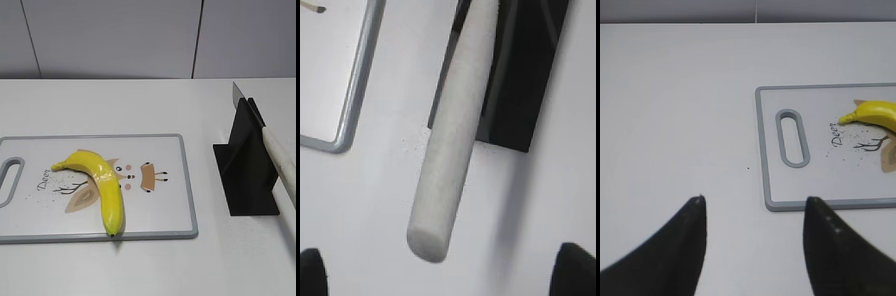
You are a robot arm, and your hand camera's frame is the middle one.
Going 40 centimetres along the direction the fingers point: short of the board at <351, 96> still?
no
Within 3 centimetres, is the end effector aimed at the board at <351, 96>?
no
